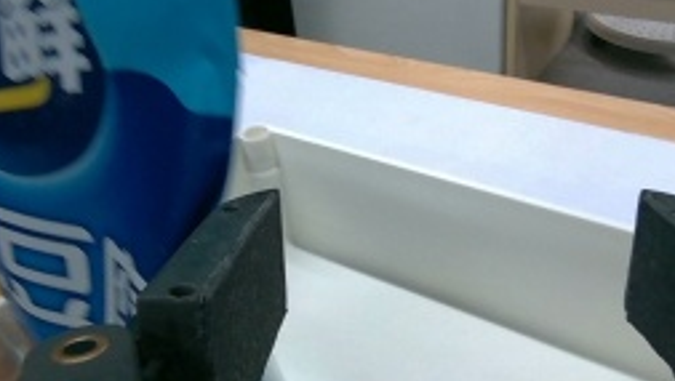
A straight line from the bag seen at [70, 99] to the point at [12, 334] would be 15.3cm long.
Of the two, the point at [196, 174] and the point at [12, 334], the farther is the point at [12, 334].
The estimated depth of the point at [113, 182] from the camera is 15.7cm.
